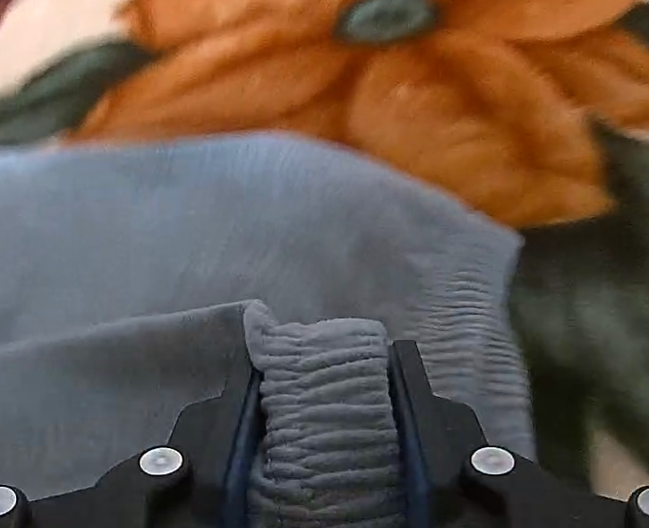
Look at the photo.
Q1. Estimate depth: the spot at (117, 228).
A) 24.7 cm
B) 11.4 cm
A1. A) 24.7 cm

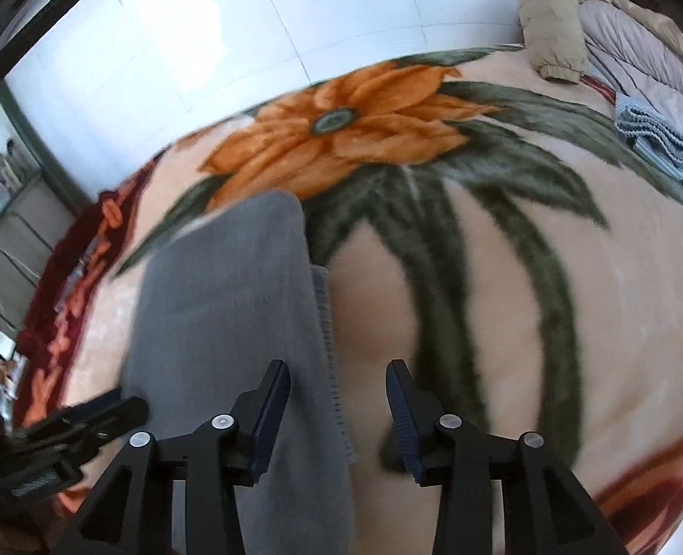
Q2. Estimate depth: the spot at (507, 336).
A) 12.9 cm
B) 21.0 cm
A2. A) 12.9 cm

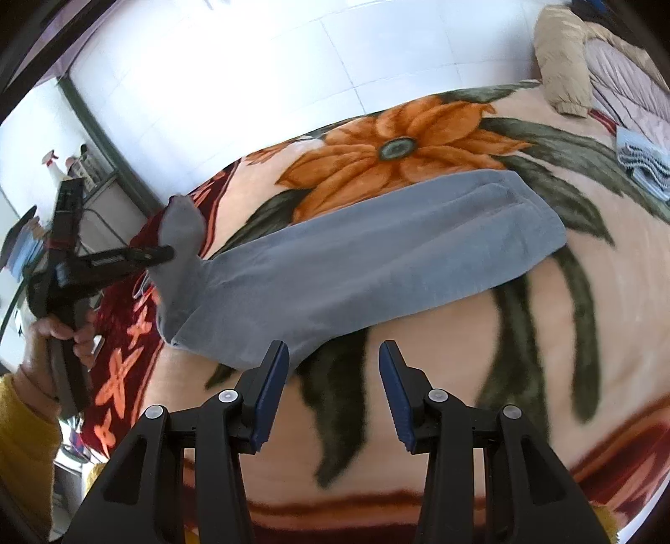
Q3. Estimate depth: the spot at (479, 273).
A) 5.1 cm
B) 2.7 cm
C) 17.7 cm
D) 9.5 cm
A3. C) 17.7 cm

